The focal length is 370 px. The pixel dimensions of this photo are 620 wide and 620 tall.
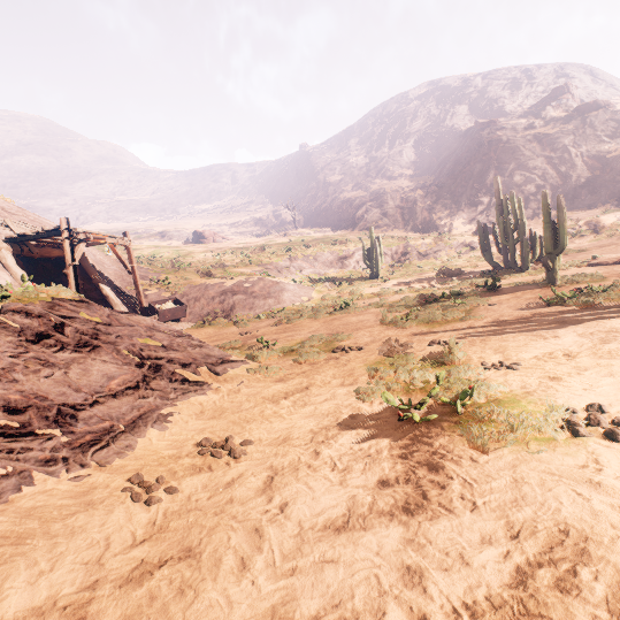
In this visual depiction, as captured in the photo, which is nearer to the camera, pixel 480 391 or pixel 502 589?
pixel 502 589

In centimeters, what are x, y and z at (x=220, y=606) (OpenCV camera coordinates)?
(-67, 218, 278)

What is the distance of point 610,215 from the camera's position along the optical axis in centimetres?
3306

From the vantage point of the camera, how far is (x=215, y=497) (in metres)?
4.09

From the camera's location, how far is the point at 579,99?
64340 mm

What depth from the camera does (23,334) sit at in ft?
19.6

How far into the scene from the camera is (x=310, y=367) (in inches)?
340

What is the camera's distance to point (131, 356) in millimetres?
6950

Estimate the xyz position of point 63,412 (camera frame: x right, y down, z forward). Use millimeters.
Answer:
(-3533, 1457, 5214)

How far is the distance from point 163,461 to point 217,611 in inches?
97.7

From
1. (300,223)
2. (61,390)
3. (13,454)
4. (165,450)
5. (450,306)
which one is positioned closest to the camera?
(13,454)

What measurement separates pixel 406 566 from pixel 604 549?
141 cm

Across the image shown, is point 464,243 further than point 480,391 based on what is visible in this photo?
Yes

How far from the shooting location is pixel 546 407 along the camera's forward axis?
16.5 ft

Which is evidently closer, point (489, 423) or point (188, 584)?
point (188, 584)

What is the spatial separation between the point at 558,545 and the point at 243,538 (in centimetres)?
255

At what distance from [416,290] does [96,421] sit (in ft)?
51.6

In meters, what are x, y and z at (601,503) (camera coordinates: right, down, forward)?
(2.42, 1.60, 3.22)

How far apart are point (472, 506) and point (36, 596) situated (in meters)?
3.65

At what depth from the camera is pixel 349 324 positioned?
13.3 m

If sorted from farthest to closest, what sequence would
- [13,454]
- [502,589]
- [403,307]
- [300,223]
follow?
[300,223], [403,307], [13,454], [502,589]

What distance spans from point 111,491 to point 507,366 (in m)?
6.29

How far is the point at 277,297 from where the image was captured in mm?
21027
